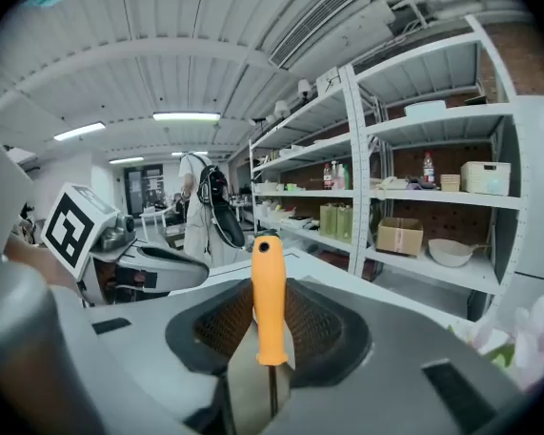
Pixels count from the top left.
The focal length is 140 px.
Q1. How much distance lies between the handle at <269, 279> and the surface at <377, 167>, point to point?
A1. They're about 1.64m apart.

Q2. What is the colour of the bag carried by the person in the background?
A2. The bag is predominantly black.

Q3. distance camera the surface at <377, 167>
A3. I'd say 1.22m.

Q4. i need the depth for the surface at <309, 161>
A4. The surface at <309, 161> sits about 1.89m away.

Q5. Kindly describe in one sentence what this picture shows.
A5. The picture shows a wide-angle view of an indoor room with a tool held by a gripper in the foreground, a person wearing a backpack in the background, and metal shelves holding various items on the right.

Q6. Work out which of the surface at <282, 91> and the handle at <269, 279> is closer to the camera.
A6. It's the handle at <269, 279>.

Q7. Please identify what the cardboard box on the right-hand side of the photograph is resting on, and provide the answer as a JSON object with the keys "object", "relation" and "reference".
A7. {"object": "cardboard box", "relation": "on", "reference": "shelf"}

